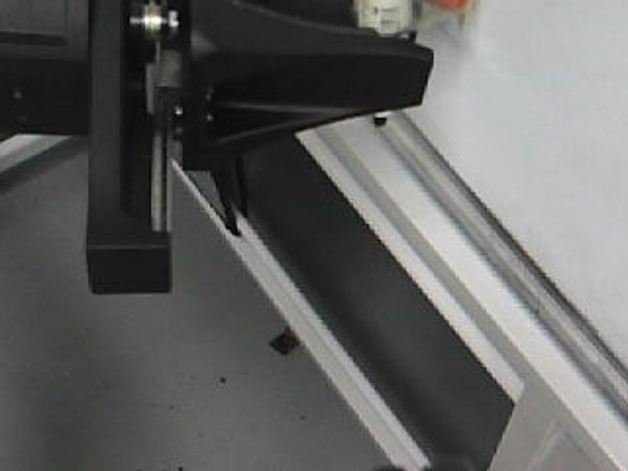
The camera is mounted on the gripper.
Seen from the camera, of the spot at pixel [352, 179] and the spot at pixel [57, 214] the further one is the spot at pixel [57, 214].
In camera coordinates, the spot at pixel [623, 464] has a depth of 13.3 inches.
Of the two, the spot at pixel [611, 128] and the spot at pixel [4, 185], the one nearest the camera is the spot at pixel [611, 128].
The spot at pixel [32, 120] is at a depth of 10.4 inches.
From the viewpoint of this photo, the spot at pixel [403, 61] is 10.7 inches away.
